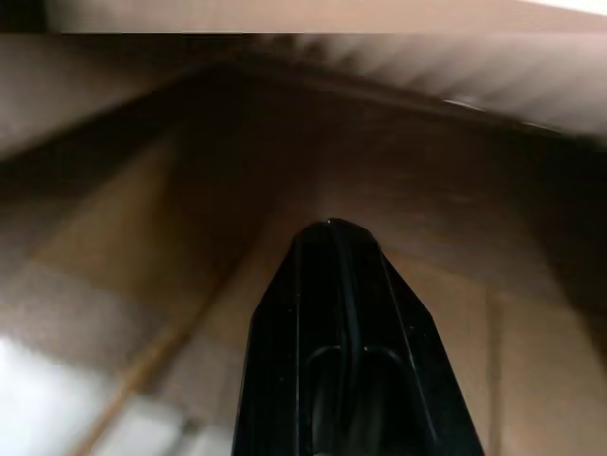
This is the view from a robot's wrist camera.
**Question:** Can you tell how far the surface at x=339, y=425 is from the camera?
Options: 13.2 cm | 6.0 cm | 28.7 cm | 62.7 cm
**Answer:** 6.0 cm

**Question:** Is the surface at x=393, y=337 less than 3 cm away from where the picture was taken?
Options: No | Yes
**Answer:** No

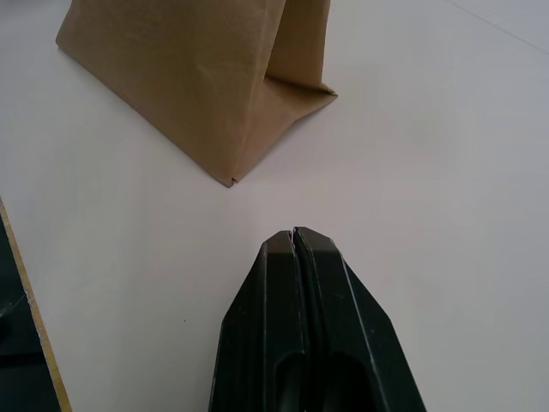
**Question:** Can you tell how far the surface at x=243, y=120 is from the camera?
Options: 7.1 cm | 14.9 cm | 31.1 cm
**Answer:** 14.9 cm

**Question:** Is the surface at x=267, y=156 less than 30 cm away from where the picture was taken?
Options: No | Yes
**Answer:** Yes

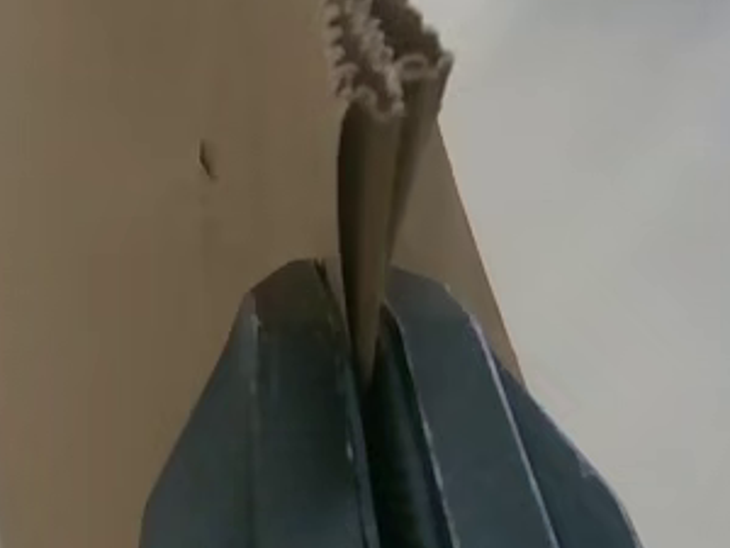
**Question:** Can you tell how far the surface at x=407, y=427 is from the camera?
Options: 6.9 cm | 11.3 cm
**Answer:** 6.9 cm

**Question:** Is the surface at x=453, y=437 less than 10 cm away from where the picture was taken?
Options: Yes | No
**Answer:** Yes

